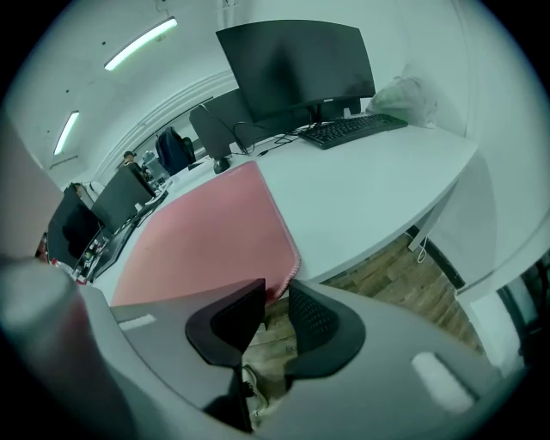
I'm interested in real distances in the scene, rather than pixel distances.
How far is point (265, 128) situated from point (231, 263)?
1.803 feet

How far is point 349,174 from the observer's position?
0.19 meters

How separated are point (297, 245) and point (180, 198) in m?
0.42

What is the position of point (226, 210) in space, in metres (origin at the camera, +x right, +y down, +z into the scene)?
(-0.092, -0.012, 0.227)

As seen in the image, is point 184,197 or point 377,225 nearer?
point 377,225

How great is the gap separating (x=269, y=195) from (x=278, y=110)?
0.36m

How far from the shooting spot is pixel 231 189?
27.5cm

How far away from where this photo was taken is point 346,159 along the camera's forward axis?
232 millimetres

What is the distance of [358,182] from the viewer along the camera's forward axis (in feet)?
0.57

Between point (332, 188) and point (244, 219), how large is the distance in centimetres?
14.1

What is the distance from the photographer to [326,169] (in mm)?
225

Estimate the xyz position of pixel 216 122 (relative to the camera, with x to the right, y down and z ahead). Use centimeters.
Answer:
(-24.2, -37.5, 41.9)

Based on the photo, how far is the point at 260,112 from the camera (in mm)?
359

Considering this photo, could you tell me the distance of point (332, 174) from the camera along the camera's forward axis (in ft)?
0.68

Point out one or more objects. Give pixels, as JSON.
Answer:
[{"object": "monitor", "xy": [296, 64]}]

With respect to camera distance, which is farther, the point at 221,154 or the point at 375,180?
the point at 221,154

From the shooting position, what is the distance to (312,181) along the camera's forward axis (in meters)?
0.21
